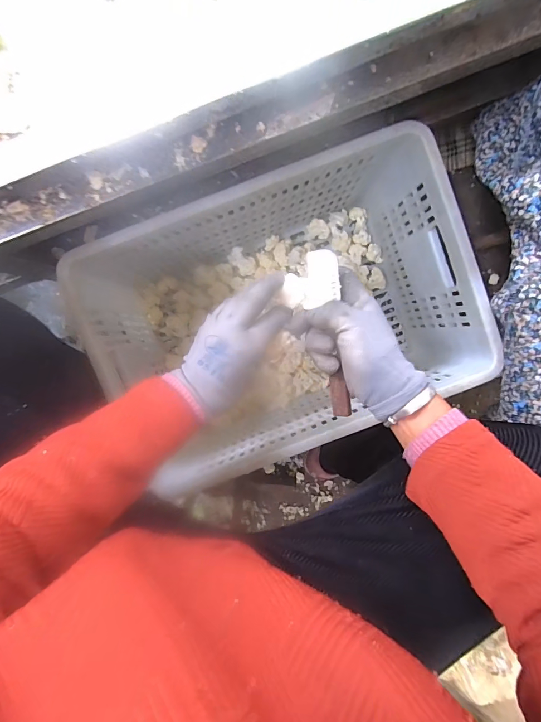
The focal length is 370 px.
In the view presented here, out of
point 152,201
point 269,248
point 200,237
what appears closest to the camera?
point 152,201

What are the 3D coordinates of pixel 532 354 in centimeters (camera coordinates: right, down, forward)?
(28.2, -0.7, 39.7)

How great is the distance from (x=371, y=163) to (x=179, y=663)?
587 mm

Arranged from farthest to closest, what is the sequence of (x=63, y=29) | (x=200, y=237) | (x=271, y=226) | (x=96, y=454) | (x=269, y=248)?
(x=269, y=248), (x=271, y=226), (x=200, y=237), (x=63, y=29), (x=96, y=454)

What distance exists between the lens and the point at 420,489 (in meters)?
0.31

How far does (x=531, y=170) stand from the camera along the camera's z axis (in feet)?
1.36

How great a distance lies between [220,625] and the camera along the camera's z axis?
0.17 metres

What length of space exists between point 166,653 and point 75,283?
0.45 m

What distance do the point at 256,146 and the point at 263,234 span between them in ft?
1.03

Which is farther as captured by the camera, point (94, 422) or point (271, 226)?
point (271, 226)

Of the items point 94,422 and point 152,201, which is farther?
point 152,201

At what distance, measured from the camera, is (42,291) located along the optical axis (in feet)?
1.81

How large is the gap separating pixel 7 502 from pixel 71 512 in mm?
41

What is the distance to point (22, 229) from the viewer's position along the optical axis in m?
0.35

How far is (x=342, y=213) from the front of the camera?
0.71m

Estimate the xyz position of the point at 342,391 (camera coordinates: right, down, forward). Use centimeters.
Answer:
(7.1, 3.0, 36.6)

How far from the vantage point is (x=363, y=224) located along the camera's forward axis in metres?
0.72

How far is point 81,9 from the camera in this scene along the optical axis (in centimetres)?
36.4

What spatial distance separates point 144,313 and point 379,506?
1.785 ft

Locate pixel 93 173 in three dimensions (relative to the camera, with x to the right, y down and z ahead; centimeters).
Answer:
(-16.4, -17.4, 34.2)

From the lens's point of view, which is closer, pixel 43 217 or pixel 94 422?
pixel 94 422

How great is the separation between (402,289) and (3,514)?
2.136ft

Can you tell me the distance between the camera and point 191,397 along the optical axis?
0.34 metres
